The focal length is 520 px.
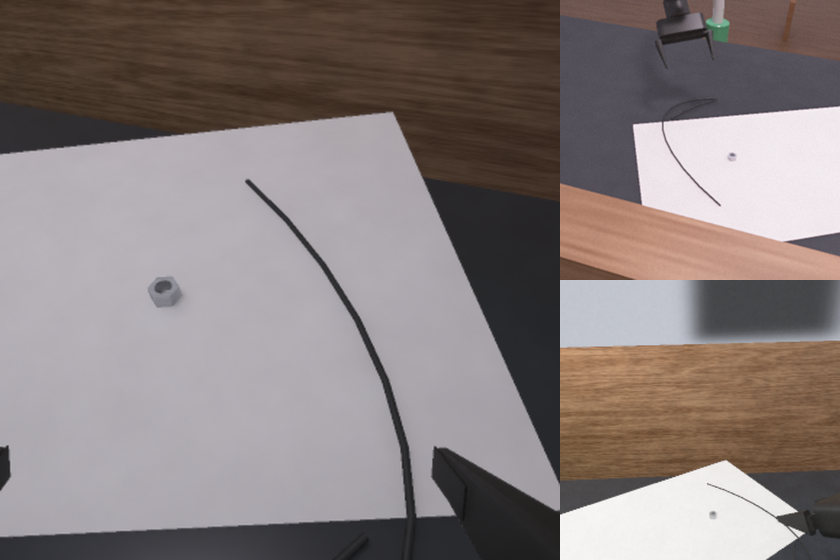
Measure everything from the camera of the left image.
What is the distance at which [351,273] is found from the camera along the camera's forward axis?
1.194 feet

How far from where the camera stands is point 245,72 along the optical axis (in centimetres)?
80.4

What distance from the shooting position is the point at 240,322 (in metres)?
0.339

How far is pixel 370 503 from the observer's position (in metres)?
0.257

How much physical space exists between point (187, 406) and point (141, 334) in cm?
6.6

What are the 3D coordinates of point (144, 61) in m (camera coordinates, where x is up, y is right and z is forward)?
(0.374, -0.232, 0.868)

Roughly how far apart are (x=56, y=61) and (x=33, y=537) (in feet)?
3.075

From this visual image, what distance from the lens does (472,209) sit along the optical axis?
0.405 metres

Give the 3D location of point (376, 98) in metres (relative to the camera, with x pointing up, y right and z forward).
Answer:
(0.259, 0.136, 0.748)

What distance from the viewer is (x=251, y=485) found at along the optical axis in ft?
0.870

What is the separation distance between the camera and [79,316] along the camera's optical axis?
35.0 centimetres

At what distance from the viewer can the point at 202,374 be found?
31.2cm

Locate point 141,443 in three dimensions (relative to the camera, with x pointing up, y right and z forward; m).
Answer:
(-0.090, -0.076, 0.283)

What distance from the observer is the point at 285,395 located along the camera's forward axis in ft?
0.984

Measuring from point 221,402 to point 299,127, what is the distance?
0.305 metres
